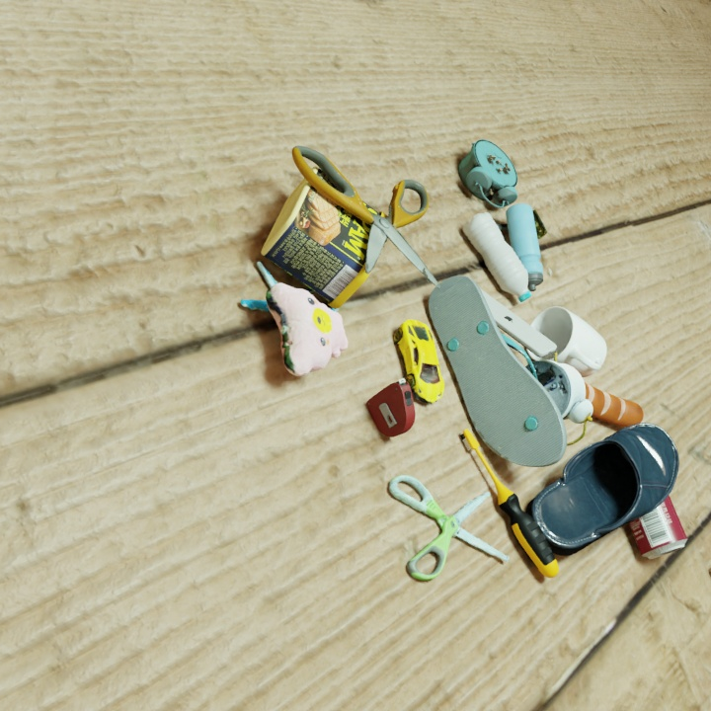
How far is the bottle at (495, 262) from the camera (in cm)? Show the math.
Opposite edges: (473, 216), (527, 299)
Actual size parallel to the image plane ≈ 14.0 cm
Apparent size = √((527 − 473)² + (299 − 216)²) = 99 px
Focal length ≈ 910 px
Distance = focal length × actual size ÷ apparent size = 910 × 14.0 ÷ 99 = 128.7 cm
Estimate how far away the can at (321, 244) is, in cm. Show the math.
Opposite edges: (279, 214), (366, 278)
Actual size parallel to the image plane ≈ 12.2 cm
Apparent size = √((366 − 279)² + (278 − 214)²) = 108 px
Distance = focal length × actual size ÷ apparent size = 910 × 12.2 ÷ 108 = 102.8 cm
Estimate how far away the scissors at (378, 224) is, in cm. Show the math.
Opposite edges: (293, 149), (436, 282)
Actual size parallel to the image plane ≈ 22.4 cm
Apparent size = √((436 − 293)² + (282 − 149)²) = 195 px
Distance = focal length × actual size ÷ apparent size = 910 × 22.4 ÷ 195 = 104.5 cm
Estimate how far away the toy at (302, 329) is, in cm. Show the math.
Opposite edges: (280, 282), (307, 374)
Actual size parallel to the image plane ≈ 10.0 cm
Apparent size = √((307 − 280)² + (374 − 282)²) = 96 px
Distance = focal length × actual size ÷ apparent size = 910 × 10.0 ÷ 96 = 94.8 cm
